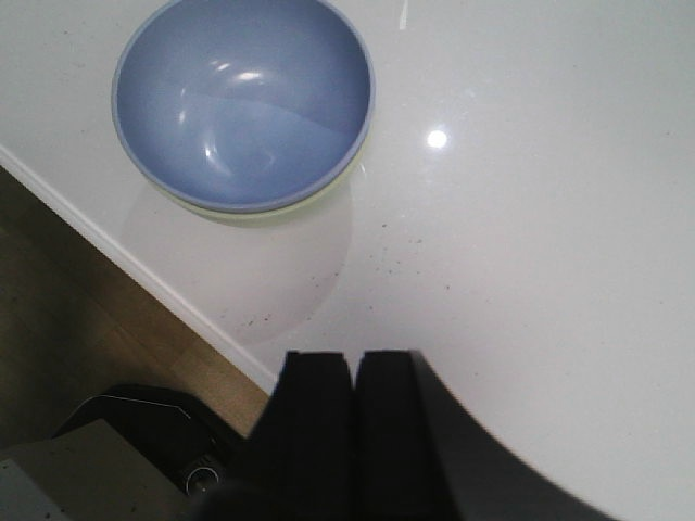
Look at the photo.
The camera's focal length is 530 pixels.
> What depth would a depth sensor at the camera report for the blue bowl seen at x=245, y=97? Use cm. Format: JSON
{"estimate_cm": 33.9}
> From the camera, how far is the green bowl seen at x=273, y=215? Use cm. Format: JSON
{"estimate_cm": 26.9}
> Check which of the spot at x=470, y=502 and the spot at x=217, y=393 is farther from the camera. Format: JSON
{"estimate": "spot at x=217, y=393"}
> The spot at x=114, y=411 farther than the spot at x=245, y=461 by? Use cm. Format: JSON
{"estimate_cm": 83.7}
